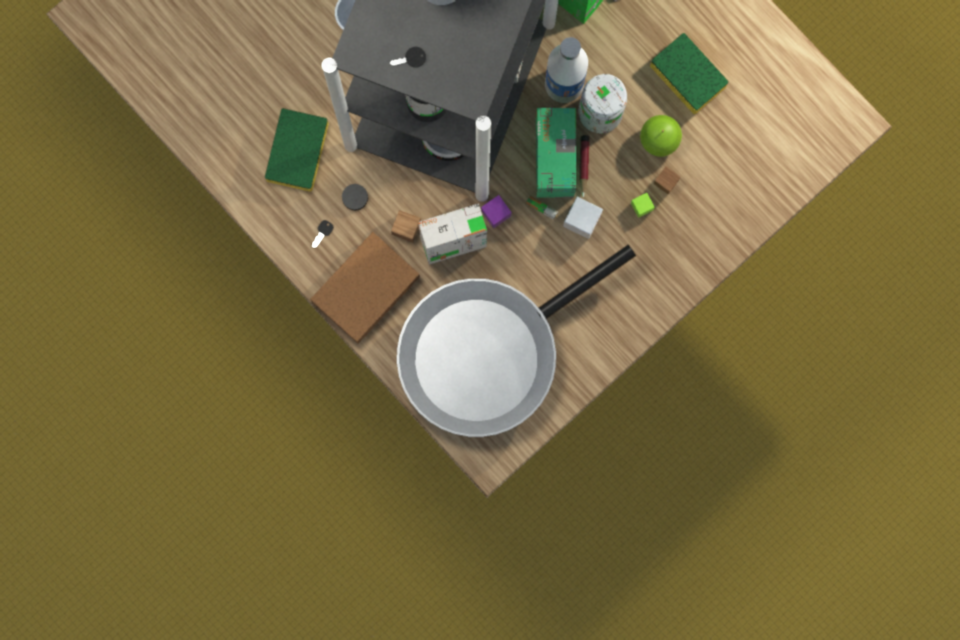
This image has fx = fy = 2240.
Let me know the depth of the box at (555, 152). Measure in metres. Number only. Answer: 3.40
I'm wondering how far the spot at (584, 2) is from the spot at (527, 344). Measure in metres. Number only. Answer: 0.52
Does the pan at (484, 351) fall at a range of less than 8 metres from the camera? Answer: yes
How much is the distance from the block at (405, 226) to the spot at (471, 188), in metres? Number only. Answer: 0.12
